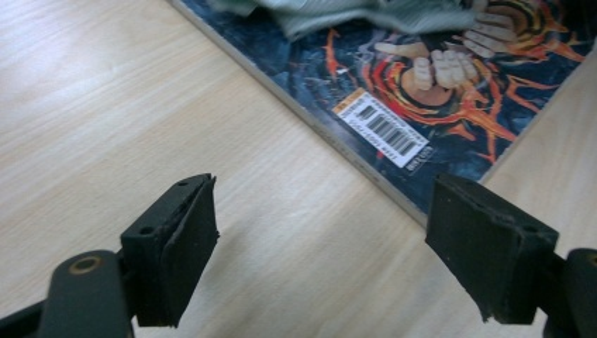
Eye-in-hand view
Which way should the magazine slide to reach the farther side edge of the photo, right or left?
Left.
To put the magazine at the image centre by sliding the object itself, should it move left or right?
Left.
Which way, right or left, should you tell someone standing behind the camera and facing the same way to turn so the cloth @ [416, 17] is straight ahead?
Right.
